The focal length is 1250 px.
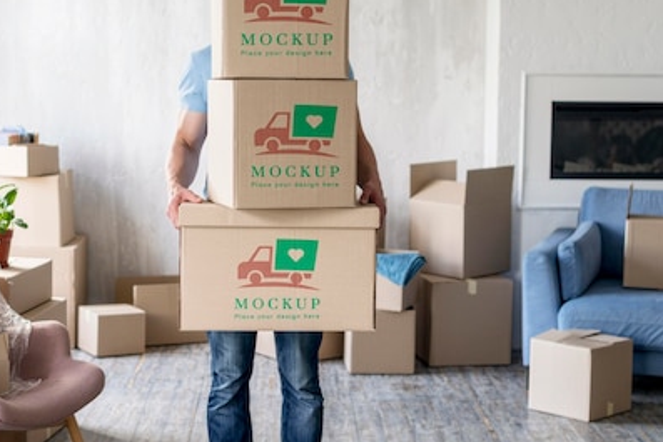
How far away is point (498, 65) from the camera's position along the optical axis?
565 cm

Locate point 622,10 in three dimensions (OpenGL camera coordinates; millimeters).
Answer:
(1295, 939, -5605)

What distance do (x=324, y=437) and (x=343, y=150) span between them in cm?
165

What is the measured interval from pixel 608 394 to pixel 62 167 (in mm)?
2874

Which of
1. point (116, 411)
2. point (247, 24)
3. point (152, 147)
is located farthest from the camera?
point (152, 147)

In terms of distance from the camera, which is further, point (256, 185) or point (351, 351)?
point (351, 351)

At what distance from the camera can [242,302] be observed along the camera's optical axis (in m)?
3.15

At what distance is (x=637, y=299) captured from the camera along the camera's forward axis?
4.90 meters

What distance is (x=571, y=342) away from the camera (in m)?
4.66

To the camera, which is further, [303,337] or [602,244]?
[602,244]

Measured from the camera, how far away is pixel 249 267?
3.13 metres

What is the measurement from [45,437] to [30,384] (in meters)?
0.59

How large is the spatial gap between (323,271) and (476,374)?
2379 mm

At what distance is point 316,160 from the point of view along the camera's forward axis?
3054mm

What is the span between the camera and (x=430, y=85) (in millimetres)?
6066

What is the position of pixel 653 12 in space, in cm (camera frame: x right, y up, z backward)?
(143, 93, -560)

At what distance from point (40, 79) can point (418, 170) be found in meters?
1.89

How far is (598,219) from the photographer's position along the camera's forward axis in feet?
18.0

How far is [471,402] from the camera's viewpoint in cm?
492

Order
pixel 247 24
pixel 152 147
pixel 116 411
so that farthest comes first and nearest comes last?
pixel 152 147
pixel 116 411
pixel 247 24

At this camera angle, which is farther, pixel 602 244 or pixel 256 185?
pixel 602 244

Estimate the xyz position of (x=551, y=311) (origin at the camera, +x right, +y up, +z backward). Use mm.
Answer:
(871, -356, -4975)

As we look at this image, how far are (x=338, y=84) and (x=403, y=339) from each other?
2.45 metres
